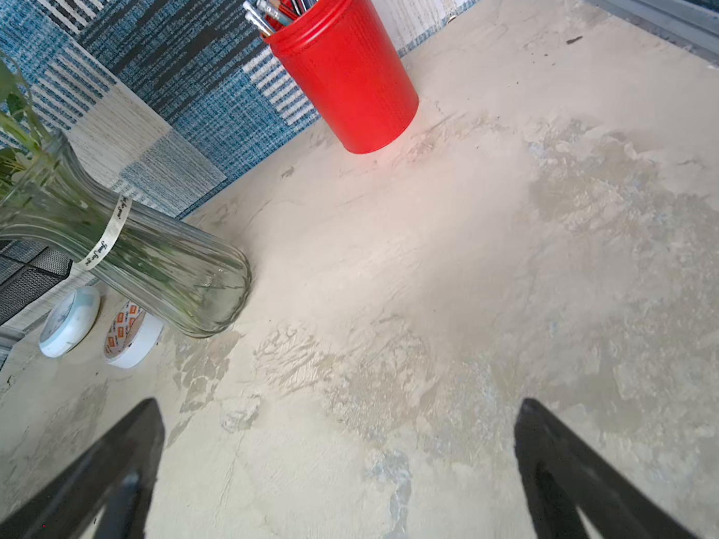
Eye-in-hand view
Along the approach direction, how far is the vase past the fingertips in cm? Tell me briefly.
21.2 cm in the pointing direction.
The vase sideways from the fingers: how far in cm? Answer in a sentence.
It comes to 16.1 cm left.
